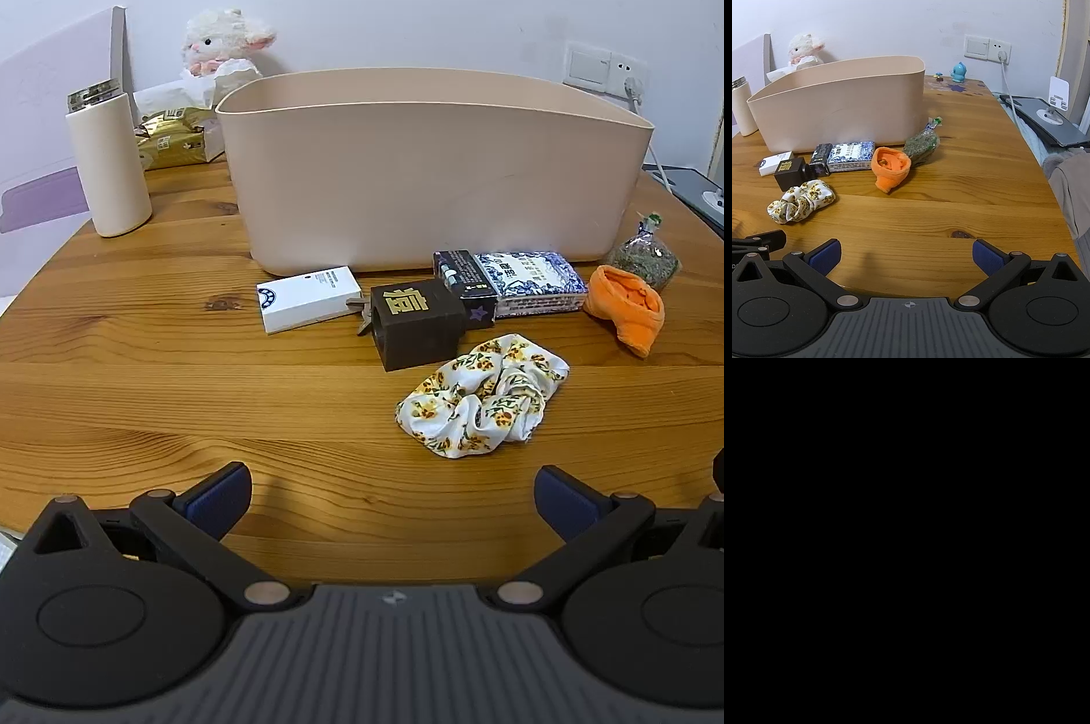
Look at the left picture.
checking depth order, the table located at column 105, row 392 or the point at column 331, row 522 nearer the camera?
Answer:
The point at column 331, row 522, I think.
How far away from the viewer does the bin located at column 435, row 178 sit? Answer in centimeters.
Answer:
22.6 centimeters from the camera.
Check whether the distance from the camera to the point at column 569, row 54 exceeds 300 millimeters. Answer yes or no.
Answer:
Yes
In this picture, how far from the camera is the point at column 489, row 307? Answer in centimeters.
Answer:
The camera is 23.3 centimeters from the point at column 489, row 307.
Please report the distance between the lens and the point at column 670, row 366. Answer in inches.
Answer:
About 8.5 inches.
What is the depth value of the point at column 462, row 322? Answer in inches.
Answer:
It's roughly 8.3 inches from the lens.
